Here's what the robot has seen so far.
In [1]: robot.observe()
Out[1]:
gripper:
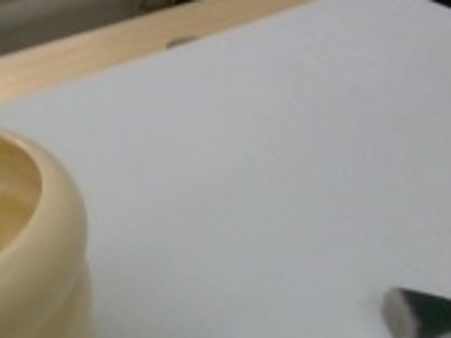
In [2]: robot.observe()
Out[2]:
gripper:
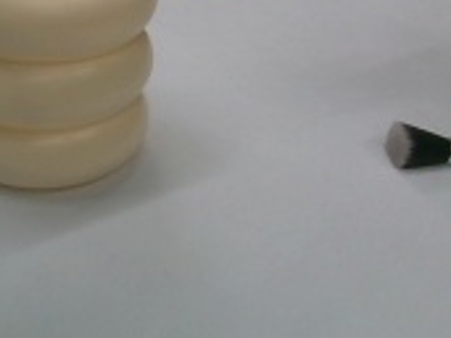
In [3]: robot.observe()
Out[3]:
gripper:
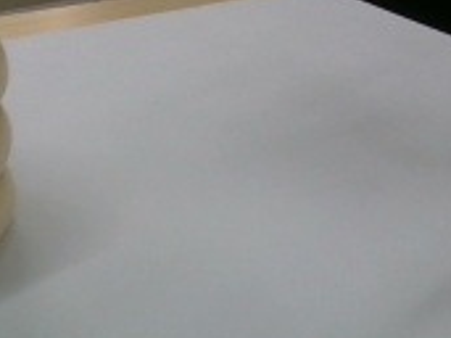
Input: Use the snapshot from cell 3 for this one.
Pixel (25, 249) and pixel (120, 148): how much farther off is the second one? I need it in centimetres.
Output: Something like 8.1 cm.
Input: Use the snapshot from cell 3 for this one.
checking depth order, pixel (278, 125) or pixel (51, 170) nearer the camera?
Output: Pixel (51, 170) is in front.
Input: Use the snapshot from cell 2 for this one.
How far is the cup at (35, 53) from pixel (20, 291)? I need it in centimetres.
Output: Close to 9.1 cm.
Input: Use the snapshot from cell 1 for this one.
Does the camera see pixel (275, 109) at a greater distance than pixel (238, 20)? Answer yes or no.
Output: no
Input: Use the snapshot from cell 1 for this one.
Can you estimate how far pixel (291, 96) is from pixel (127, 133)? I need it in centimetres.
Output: My estimate is 13.1 cm.
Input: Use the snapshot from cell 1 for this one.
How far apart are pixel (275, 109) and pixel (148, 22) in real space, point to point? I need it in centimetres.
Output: About 21.3 cm.
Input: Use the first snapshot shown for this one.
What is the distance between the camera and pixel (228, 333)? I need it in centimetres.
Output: The camera is 25.9 cm from pixel (228, 333).
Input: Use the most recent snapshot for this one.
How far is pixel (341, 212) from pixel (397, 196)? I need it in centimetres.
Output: Straight line: 4.3 cm.
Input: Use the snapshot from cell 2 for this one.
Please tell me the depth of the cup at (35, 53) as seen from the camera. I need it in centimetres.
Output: 21.4 cm, roughly.
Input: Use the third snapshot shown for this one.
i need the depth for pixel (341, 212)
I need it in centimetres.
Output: Roughly 32.6 cm from the viewpoint.
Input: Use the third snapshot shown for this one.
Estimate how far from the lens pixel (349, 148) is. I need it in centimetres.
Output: Maybe 38.4 cm.
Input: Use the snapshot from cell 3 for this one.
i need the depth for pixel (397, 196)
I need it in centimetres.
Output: Pixel (397, 196) sits about 34.8 cm away.
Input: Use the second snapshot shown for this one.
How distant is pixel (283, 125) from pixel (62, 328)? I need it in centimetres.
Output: Somewhere around 18.1 cm.
